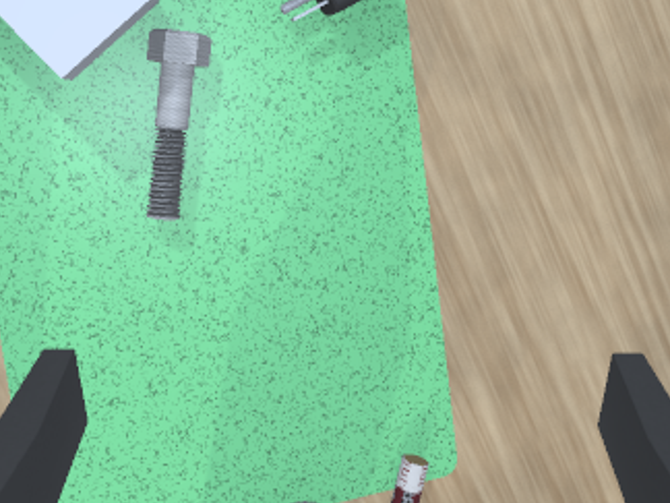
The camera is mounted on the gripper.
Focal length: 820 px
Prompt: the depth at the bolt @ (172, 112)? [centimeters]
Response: Roughly 37.2 centimeters.

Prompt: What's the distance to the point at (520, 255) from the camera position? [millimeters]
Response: 449 millimeters.

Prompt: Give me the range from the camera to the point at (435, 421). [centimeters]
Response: Around 45.4 centimeters.

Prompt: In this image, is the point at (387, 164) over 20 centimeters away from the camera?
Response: yes

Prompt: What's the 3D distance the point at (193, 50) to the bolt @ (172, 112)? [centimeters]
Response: Best guess: 3.0 centimeters.

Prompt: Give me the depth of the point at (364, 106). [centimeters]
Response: The point at (364, 106) sits about 41.3 centimeters away.

